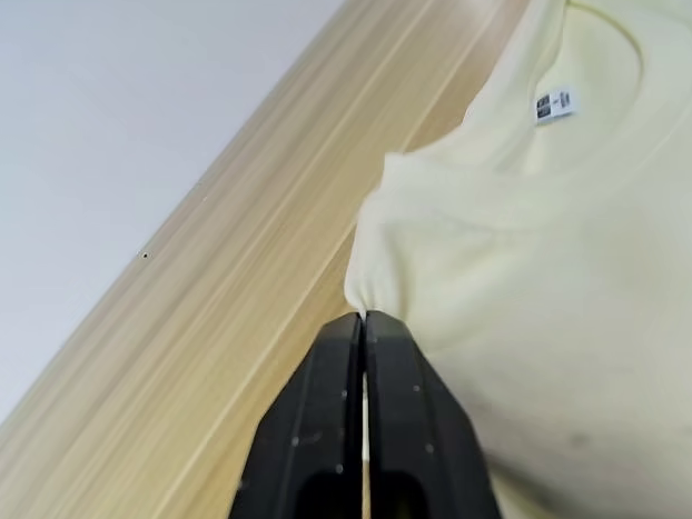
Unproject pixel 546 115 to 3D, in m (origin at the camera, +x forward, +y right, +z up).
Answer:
(0.163, 0.096, 0.069)

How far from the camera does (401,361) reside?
0.068 meters

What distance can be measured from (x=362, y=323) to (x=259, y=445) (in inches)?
1.55

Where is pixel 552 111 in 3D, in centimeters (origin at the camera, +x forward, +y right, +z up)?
(16.3, 9.9, 7.0)

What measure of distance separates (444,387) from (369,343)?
0.018 meters

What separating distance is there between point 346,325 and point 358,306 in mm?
24

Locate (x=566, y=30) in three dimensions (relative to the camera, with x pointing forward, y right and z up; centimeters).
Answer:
(19.1, 12.2, 12.7)

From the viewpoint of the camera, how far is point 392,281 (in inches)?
4.48

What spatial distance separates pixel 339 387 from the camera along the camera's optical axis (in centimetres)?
6.4

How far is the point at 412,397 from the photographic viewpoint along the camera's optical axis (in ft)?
0.198

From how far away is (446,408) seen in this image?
59 millimetres

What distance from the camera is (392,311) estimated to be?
0.108 m

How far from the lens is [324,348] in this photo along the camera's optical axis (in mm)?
74

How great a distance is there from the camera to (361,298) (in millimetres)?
109

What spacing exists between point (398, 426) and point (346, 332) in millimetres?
28

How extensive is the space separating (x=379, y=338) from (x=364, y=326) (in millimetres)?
11

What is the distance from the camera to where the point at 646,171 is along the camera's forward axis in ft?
0.443
